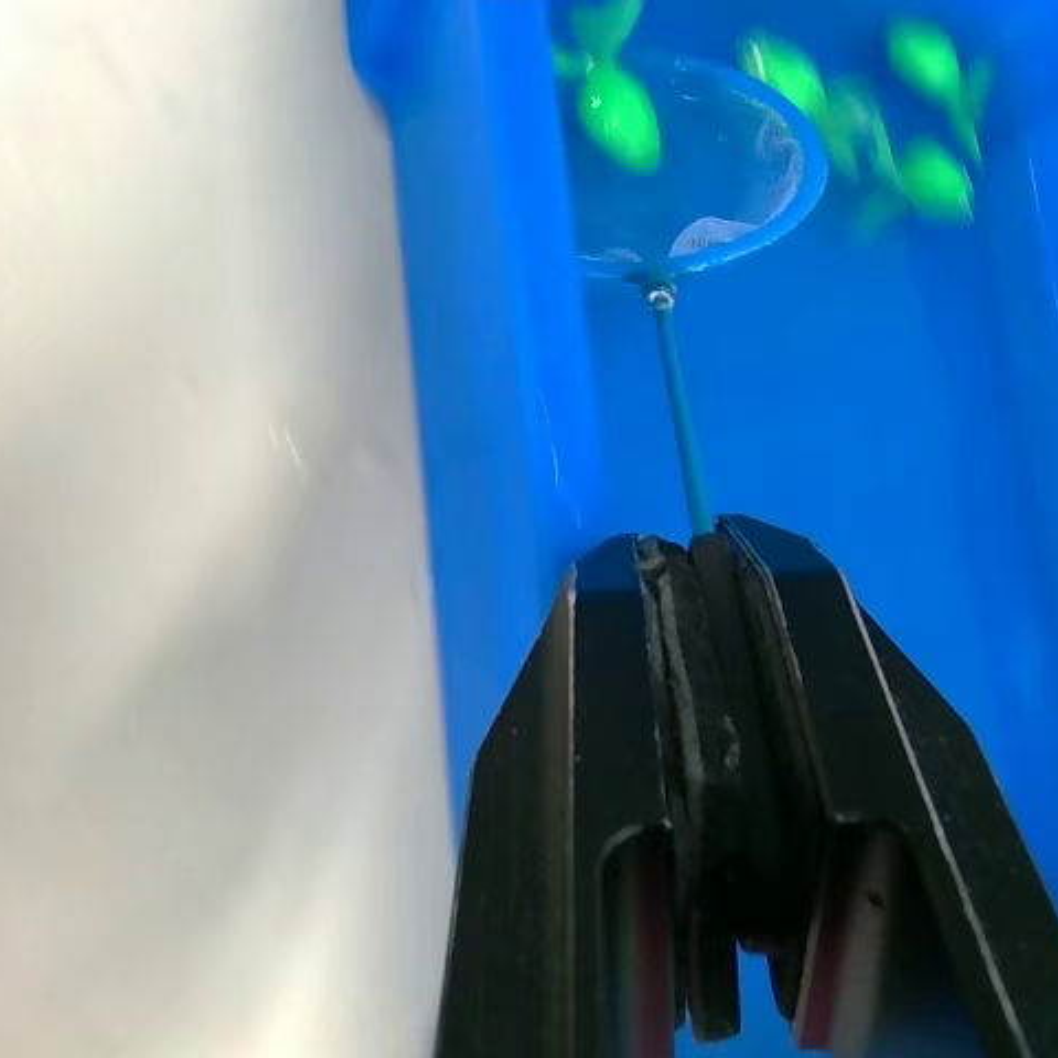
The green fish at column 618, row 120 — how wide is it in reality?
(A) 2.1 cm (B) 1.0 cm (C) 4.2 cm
A
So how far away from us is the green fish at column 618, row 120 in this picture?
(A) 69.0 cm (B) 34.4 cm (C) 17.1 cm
C
